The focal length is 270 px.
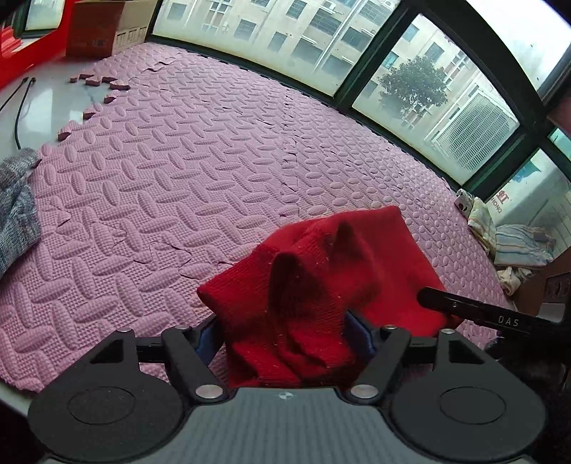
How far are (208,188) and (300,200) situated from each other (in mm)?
109

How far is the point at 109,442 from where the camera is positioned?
3.5 cm

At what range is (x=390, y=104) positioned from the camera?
2.163 feet

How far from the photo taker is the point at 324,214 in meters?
0.312

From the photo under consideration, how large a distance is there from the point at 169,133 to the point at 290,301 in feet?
0.865

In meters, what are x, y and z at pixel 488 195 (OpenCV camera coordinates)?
(0.791, -0.217, 0.804)

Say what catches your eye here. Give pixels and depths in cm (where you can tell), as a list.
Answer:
- grey knit (16,211)
- pink foam mat (200,168): 26.3 cm
- red knitted garment (321,282)

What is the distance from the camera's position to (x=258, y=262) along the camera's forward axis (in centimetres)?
13.0

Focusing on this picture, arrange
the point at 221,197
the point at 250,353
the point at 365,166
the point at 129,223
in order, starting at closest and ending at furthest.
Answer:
the point at 250,353, the point at 129,223, the point at 221,197, the point at 365,166

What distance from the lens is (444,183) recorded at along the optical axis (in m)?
0.750

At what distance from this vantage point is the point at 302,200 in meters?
0.309

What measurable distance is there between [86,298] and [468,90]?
3.207 ft

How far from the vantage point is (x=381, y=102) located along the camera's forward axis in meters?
0.656

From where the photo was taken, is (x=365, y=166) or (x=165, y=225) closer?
(x=165, y=225)

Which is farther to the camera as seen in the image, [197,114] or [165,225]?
[197,114]

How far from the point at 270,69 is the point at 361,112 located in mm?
293

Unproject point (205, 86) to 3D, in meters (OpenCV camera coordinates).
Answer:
(-0.147, -0.297, 0.395)

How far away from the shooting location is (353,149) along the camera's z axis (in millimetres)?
497
